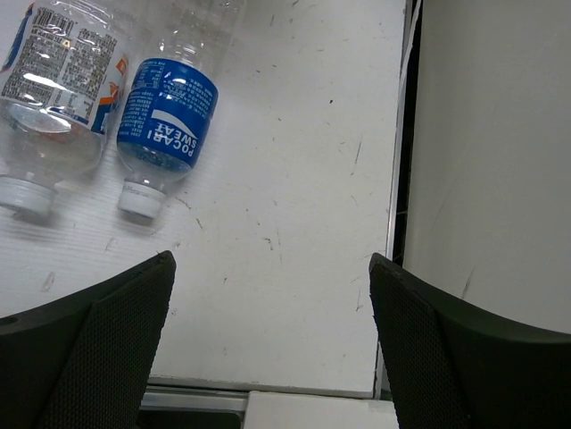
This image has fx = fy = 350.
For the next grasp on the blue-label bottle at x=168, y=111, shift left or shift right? left
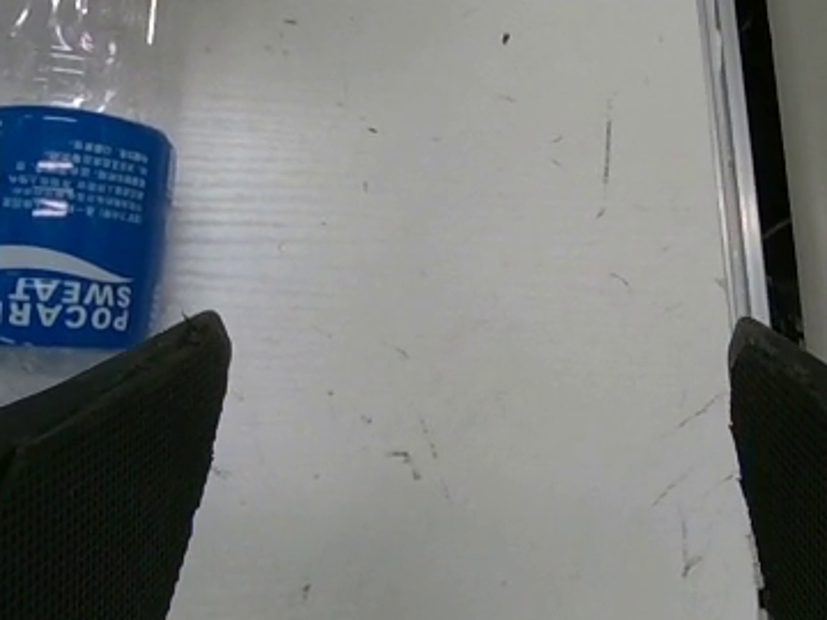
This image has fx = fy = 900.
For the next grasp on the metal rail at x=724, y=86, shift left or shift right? right
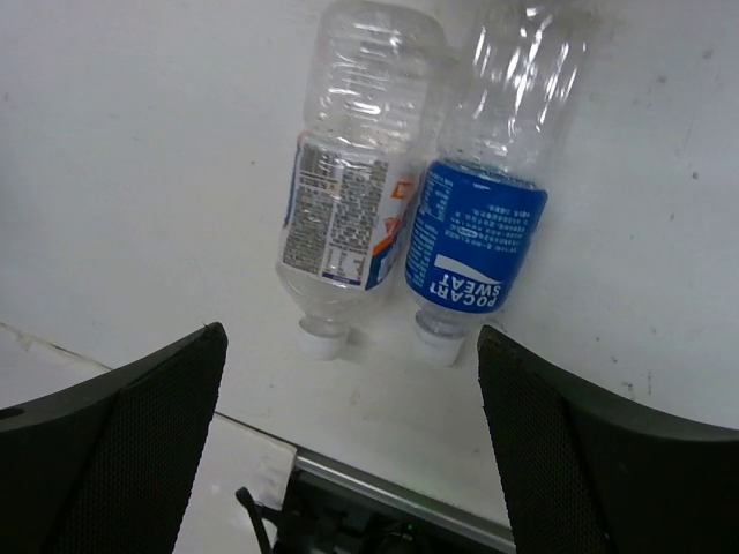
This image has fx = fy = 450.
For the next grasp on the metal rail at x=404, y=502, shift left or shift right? right
